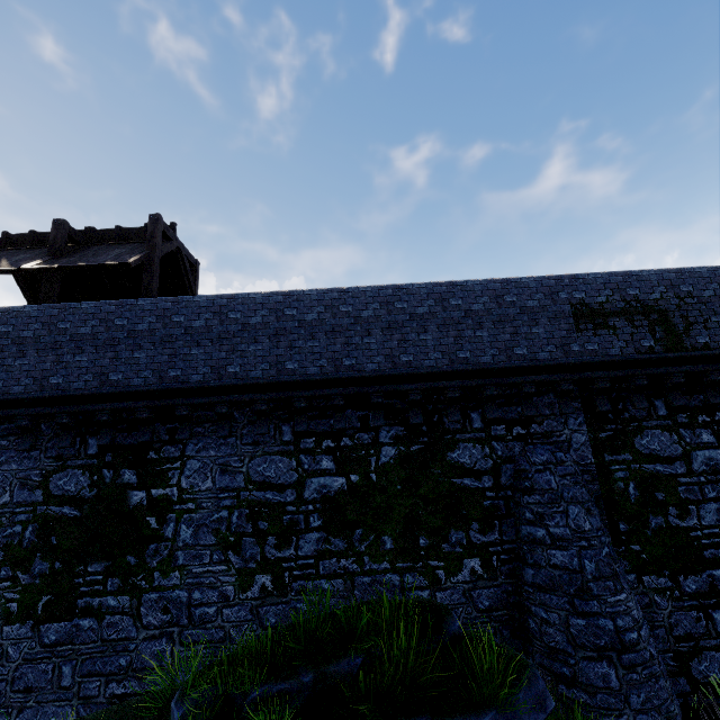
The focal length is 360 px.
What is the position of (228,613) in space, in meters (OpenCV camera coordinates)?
(-3.05, 5.90, 8.37)

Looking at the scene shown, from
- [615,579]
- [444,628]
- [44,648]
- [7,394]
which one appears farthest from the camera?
[7,394]

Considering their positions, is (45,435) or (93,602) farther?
(45,435)

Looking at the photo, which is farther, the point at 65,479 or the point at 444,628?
the point at 65,479

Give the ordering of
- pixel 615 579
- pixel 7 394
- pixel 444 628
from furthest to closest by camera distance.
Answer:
pixel 7 394 > pixel 615 579 > pixel 444 628

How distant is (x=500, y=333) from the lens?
31.6ft

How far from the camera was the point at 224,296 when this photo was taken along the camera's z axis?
9836mm

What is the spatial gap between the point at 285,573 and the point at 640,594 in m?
8.45

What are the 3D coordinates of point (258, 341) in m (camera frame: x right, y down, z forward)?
(-2.69, -0.49, 9.52)

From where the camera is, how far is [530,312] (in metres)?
9.78

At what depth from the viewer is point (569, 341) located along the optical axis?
9.58 metres

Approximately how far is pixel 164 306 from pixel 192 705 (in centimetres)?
845

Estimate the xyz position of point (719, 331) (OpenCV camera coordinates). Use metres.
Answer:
(9.66, -0.77, 9.68)

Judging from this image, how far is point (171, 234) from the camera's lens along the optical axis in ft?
40.3

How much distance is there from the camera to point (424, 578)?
8578 mm

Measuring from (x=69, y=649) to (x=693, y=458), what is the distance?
15.8m

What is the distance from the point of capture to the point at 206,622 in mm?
8320

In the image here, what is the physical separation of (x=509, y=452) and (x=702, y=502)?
16.1ft

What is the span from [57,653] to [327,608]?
24.2ft

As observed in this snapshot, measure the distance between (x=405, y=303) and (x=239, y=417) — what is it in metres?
5.41

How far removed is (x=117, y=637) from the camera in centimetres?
823

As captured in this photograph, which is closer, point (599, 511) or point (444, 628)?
point (444, 628)

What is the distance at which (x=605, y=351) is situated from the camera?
9.52m
